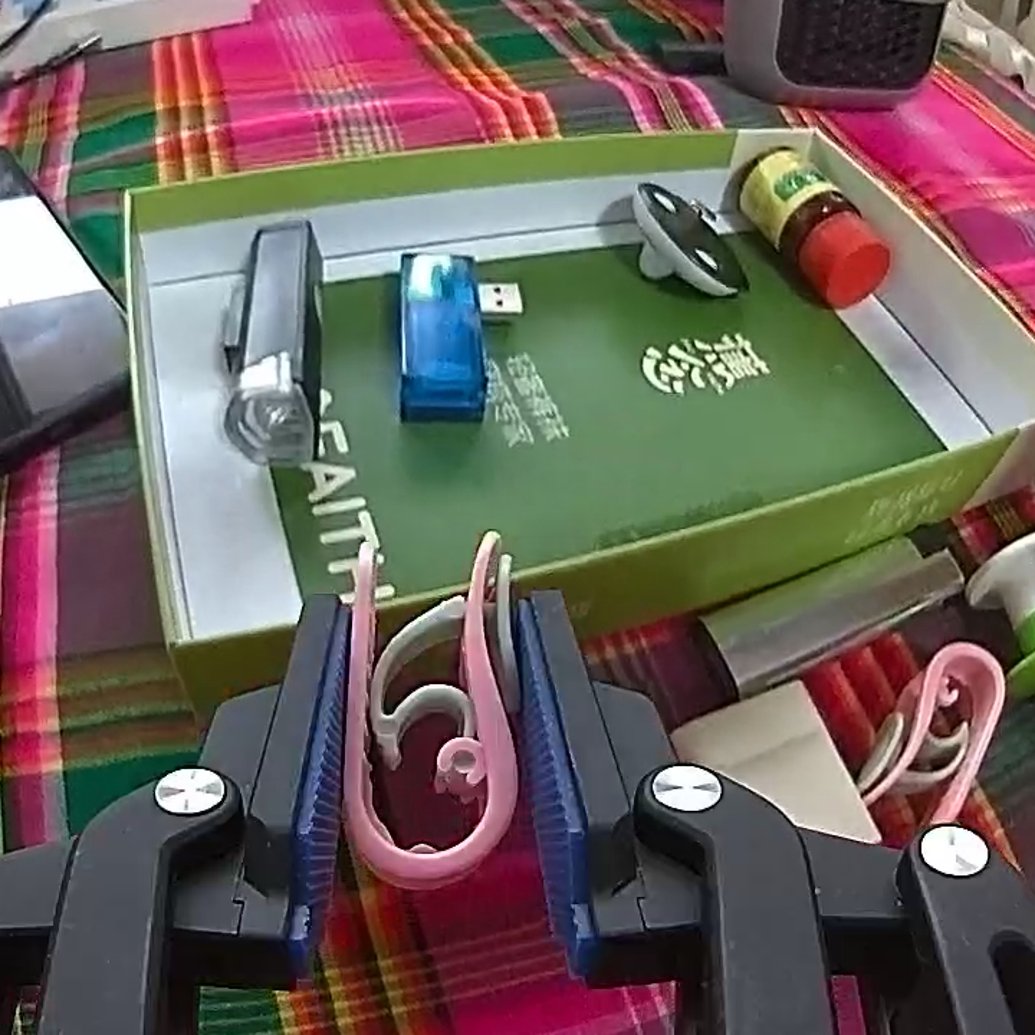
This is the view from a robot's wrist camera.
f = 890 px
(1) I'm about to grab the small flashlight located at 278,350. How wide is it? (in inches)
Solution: 0.9
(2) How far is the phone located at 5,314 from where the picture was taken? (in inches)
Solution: 10.0
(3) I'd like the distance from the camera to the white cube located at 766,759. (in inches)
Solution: 6.0
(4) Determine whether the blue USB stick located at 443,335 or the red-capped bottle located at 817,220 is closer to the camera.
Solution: blue USB stick
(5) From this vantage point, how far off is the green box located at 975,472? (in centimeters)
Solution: 19.4
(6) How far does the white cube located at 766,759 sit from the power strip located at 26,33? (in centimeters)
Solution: 44.2
